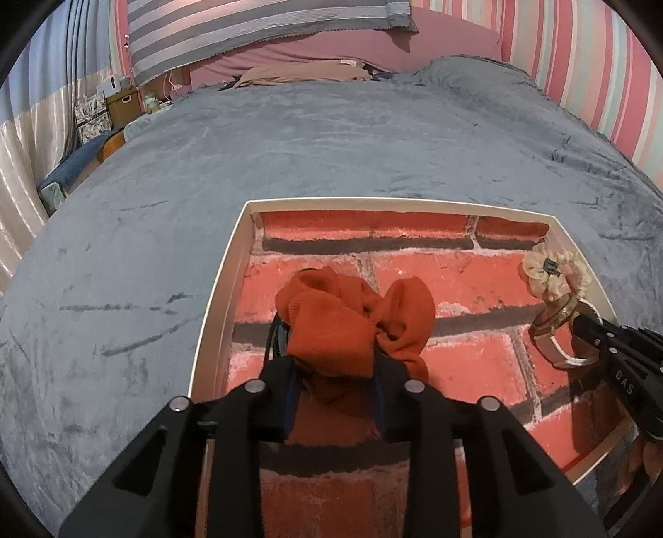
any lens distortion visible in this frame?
yes, wide-angle with dark rounded corners
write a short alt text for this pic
A black gripper closes around a piece of bunched fabric above a shallow box on a bed.
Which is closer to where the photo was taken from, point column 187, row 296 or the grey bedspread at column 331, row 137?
Point column 187, row 296
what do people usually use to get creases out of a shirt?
an iron or a steamer
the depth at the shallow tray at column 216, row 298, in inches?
5.6in
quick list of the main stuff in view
bed, pillows, curtain, striped wall, shallow box, bunched fabric, flower accessory, grippers
